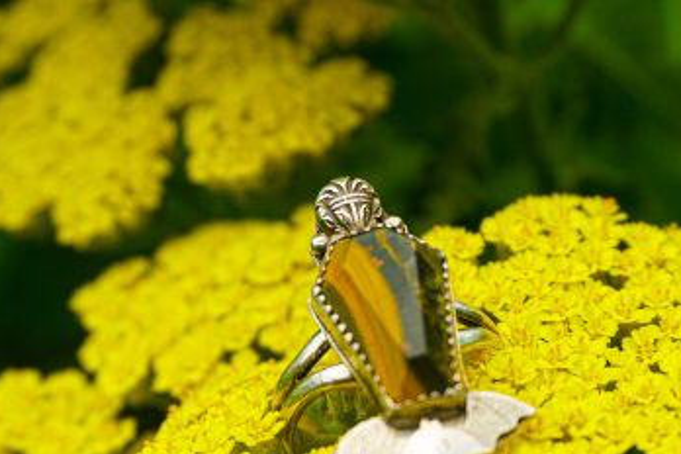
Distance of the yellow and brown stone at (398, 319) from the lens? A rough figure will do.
The yellow and brown stone at (398, 319) sits about 17 centimetres away.

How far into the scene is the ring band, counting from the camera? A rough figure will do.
About 17 centimetres.

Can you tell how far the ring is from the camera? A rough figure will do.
Looks like 17 centimetres.

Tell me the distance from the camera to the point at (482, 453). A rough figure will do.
The depth is 16 centimetres.

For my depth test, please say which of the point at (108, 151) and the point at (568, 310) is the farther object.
The point at (108, 151) is further away.

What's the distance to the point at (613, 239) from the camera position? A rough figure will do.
Roughly 19 centimetres.

